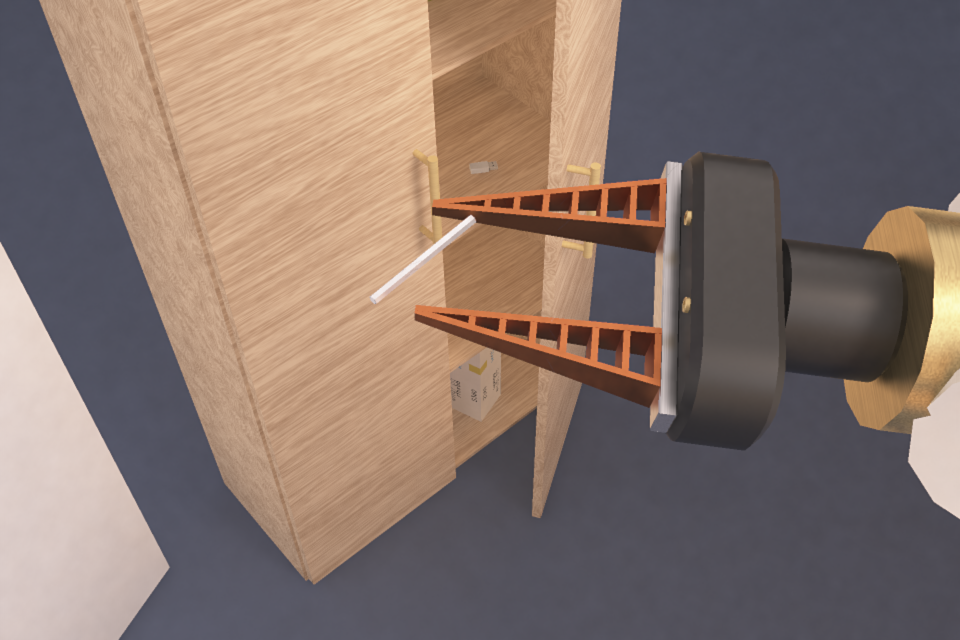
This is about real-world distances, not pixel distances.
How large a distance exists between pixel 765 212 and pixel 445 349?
1071 mm

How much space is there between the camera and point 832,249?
343 millimetres

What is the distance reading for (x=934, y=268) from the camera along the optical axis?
0.318 m

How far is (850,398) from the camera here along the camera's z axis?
1.229 feet

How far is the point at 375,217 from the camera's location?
1.134 m

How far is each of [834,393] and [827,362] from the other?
1.503 m

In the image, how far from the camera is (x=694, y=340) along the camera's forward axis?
0.317m

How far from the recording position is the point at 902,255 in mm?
344

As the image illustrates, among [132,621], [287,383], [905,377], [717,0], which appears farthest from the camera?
[717,0]

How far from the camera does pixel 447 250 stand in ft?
5.333

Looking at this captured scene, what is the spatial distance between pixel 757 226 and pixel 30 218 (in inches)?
78.82

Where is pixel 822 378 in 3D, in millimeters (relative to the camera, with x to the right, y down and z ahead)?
(592, 101, 1777)

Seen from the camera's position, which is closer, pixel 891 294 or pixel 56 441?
pixel 891 294

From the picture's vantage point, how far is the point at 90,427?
1.263 meters

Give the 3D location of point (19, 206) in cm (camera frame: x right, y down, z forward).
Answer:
(-93.6, -23.1, 208.9)

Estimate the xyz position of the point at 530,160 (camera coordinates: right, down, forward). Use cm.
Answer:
(6.8, -21.4, 137.8)

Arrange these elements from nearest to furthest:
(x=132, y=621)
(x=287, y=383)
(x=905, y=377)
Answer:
(x=905, y=377), (x=287, y=383), (x=132, y=621)

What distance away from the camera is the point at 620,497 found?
1.629 metres

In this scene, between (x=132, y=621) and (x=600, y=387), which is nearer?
(x=600, y=387)

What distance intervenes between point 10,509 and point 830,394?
1.278 metres

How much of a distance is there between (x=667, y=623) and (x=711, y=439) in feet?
4.080
